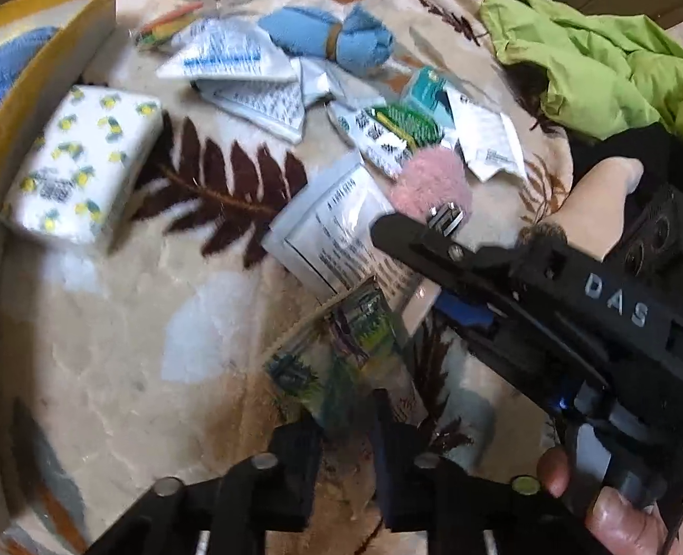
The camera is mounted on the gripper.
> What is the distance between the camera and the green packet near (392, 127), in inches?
It's roughly 6.5 inches from the lens.
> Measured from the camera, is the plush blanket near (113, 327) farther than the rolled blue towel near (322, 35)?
no
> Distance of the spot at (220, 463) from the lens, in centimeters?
10.5 centimeters or so.
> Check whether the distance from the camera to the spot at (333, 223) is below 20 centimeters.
yes
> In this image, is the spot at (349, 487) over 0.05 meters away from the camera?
yes
